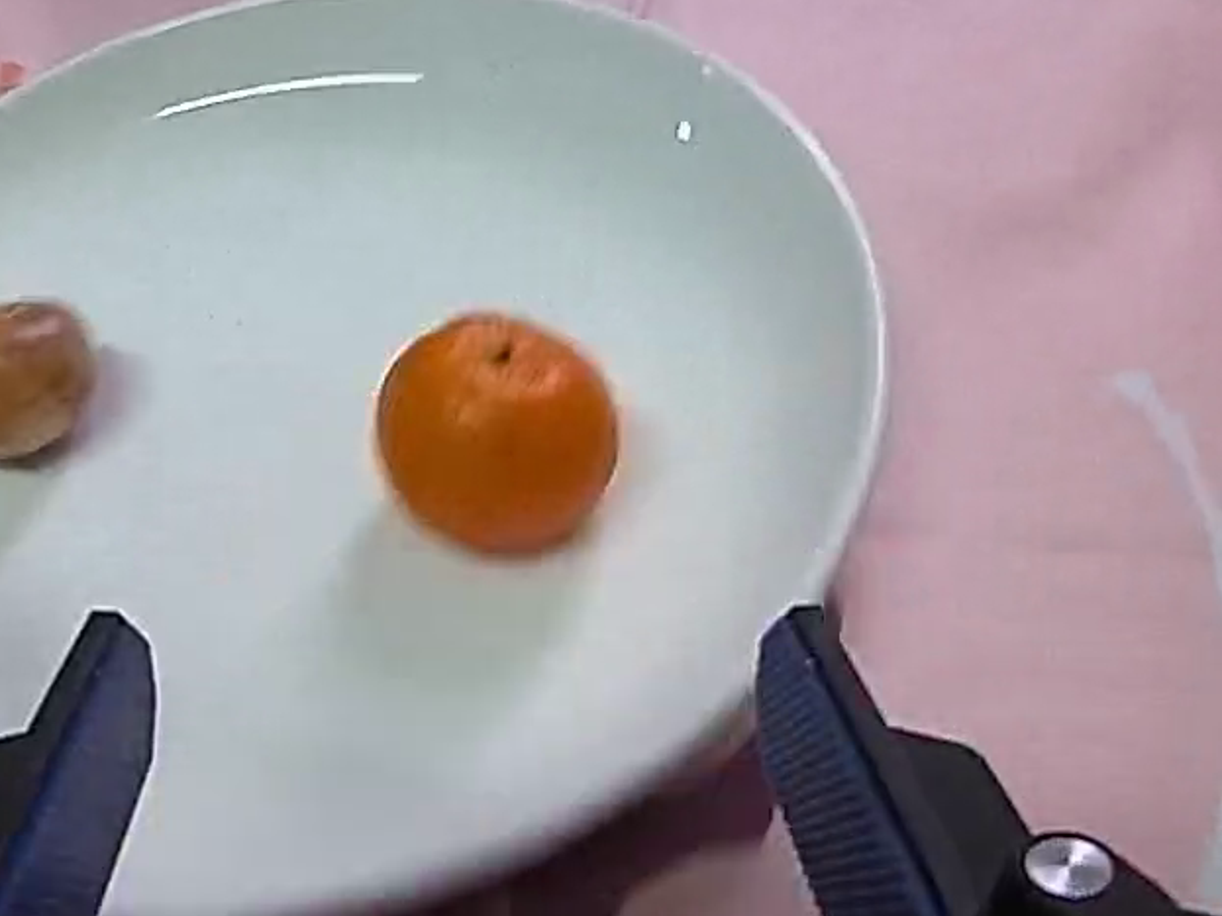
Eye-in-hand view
- Could a parallel gripper set to 0.09 metres close around the orange @ x=495, y=414? True or false?
- true
- Report the depth value at the plate.
- ~0.311 metres
